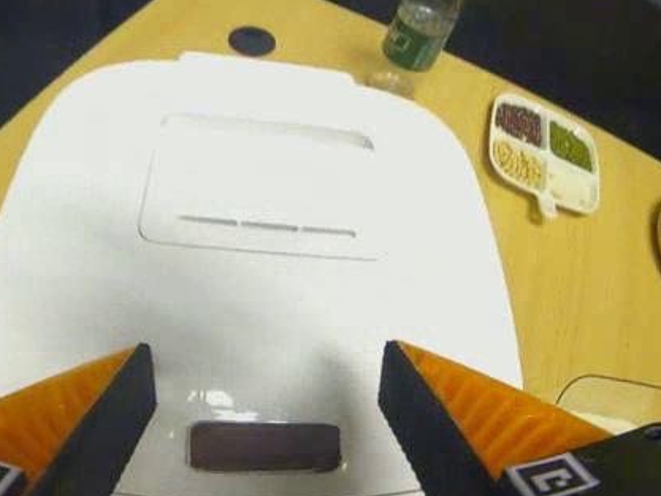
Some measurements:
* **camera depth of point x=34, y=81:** 0.712 m.
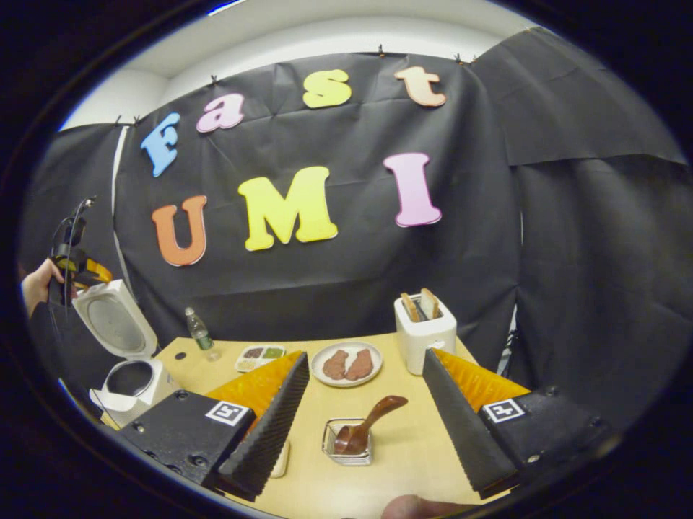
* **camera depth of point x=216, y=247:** 0.817 m.
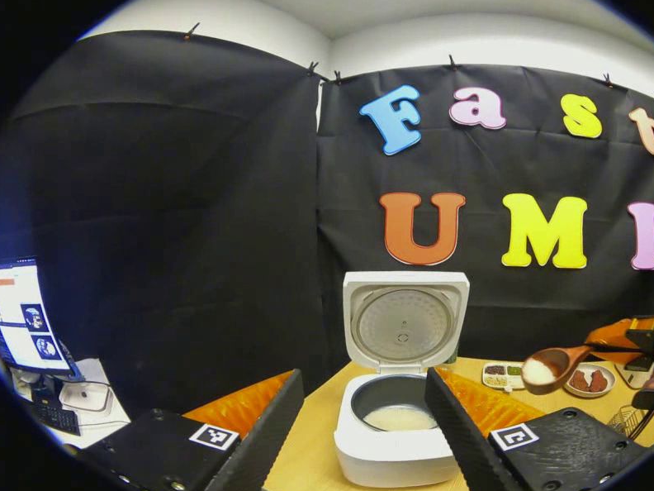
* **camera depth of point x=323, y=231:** 1.053 m.
